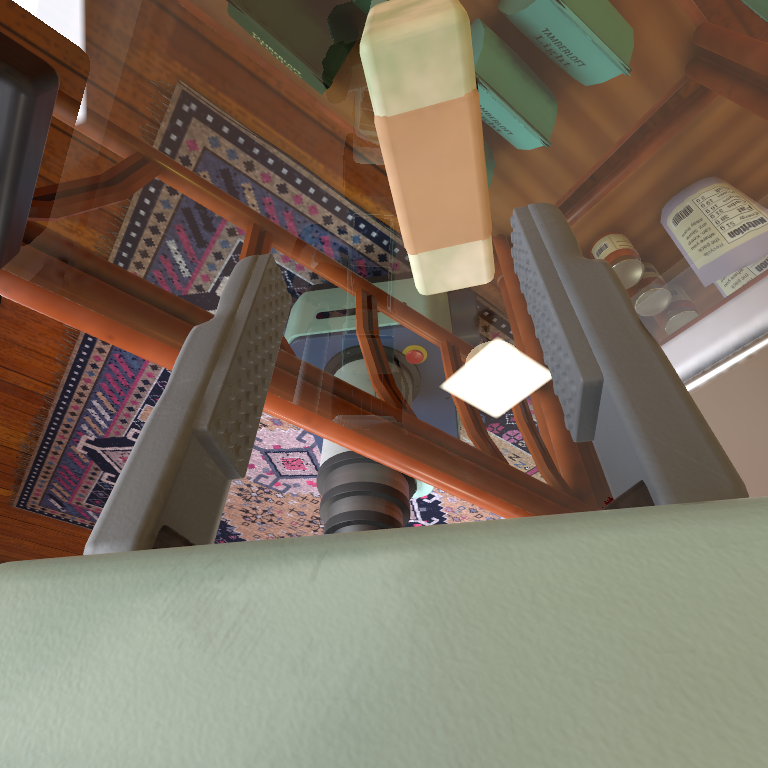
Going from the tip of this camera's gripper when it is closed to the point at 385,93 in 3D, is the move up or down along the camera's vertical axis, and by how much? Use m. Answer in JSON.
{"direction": "up", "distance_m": 0.044}

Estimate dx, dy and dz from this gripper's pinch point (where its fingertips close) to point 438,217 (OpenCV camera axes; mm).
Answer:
(16, -18, 29)

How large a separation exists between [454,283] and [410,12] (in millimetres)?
82

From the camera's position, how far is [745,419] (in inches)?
9.99

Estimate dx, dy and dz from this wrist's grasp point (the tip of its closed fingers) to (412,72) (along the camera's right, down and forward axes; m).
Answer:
(0.005, -0.048, 0.001)

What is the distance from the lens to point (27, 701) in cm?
3.9

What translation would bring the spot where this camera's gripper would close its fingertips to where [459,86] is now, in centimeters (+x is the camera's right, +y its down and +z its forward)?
(1.8, -4.5, 0.3)

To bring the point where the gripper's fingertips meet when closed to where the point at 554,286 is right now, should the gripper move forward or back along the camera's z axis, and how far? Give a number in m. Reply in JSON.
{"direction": "back", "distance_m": 0.040}

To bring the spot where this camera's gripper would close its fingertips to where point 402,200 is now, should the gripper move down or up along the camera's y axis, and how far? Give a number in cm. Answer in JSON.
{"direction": "up", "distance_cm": 2.2}

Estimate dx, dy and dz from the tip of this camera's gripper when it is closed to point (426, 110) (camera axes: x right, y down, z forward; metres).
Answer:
(0.010, -0.041, 0.007)

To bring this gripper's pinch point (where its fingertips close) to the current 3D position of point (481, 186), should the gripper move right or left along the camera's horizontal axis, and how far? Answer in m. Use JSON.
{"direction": "right", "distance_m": 0.028}

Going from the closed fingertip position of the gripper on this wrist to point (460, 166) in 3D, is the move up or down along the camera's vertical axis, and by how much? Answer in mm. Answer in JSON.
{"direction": "up", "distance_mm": 30}

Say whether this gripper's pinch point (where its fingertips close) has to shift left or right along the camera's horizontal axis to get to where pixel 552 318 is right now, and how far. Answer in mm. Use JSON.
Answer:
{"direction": "right", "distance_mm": 28}

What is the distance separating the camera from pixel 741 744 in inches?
1.14

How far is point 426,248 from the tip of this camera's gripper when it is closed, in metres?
0.040

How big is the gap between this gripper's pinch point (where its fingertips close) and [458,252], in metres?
0.046

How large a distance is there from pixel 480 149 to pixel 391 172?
0.028 meters

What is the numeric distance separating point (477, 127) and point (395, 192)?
0.101 feet

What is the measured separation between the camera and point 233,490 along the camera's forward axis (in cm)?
168.8

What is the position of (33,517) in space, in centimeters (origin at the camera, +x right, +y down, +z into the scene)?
(-136.8, 52.1, 185.9)
